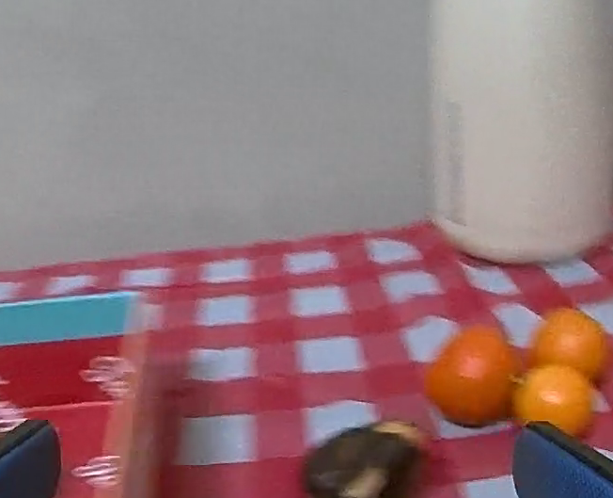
Query: Which would the camera see as farther away: pixel (322,269) or pixel (293,446)? Tell me briefly.
Result: Pixel (322,269) is the farther one.
Query: Which would the camera see as farther away: pixel (438,430) or pixel (237,104)? Tell me briefly.
Result: Pixel (237,104) is the farther one.
Query: Which would the camera see as farther away: pixel (523,387) or pixel (530,186)? Tell me briefly.
Result: Pixel (530,186) is the farther one.
Query: If I drew a straight line from pixel (322,269) to pixel (237,104), how long would it be? Report lengths in inches. Tell me briefly.
Result: It comes to 6.0 in.
Query: Quick check: how far is pixel (293,446) from pixel (523,387)? Report lengths in inches. Tell me briefly.
Result: They're about 4.0 in apart.
Query: What's the depth of pixel (433,62) in this frame? Report lengths in inches. Tell me briefly.
Result: About 17.1 in from the camera.
Query: Find the real distance, not the image one, between pixel (433,62) and pixel (530,186). Report lengths in inches. Tell me briefly.
Result: Estimated: 3.9 in.
